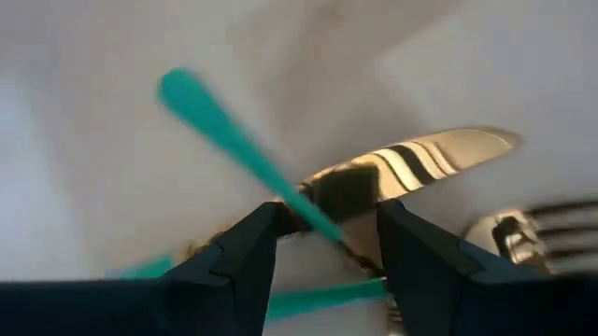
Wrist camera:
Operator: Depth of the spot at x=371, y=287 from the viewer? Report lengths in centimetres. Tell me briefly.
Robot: Depth: 10 centimetres.
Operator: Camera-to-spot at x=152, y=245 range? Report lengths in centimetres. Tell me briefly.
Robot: Roughly 12 centimetres.
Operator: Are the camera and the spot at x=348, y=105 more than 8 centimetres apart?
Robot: Yes
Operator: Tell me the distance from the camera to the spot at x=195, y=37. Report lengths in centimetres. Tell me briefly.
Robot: Roughly 12 centimetres.
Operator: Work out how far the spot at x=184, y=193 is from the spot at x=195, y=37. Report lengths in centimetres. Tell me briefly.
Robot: roughly 6 centimetres
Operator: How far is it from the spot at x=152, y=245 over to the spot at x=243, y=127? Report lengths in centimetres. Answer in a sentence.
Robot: That's roughly 6 centimetres.
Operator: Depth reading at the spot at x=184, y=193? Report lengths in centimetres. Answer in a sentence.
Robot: It's about 12 centimetres away.
